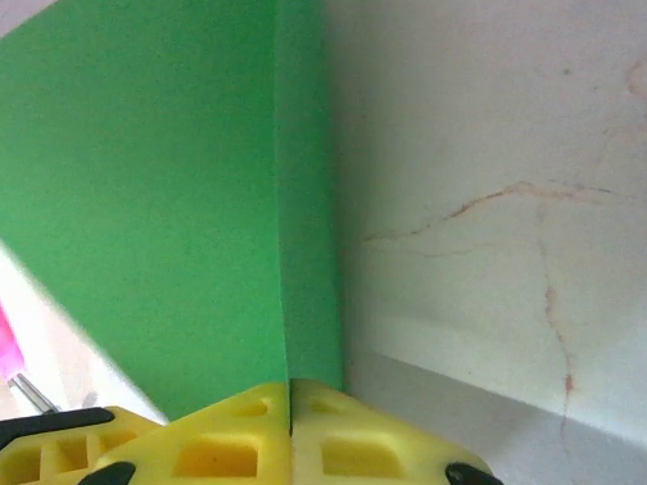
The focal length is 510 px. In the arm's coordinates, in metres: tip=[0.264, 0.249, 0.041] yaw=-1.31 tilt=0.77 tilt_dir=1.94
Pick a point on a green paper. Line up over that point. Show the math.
Green paper: pixel (136, 140)
Spot straight below the gripper: (383, 329)
Error right in the picture ~ -0.064 m
Error up in the picture ~ 0.032 m
Picture right, in the arm's axes = (cos(yaw), sin(yaw)) = (cos(-1.31), sin(-1.31)) = (0.258, -0.966)
Picture up, in the arm's axes = (-sin(yaw), cos(yaw)) = (0.966, 0.258)
Move = error right * picture right + error up * picture up = -0.064 * (0.258, -0.966) + 0.032 * (0.966, 0.258) = (0.014, 0.070) m
New position = tip + move = (0.264, 0.249) + (0.014, 0.070) = (0.278, 0.319) m
Distance to move = sqrt(0.014**2 + 0.070**2) = 0.071 m
Lined up before moving (within 0.02 m)? 0.071 >= 0.02, so no
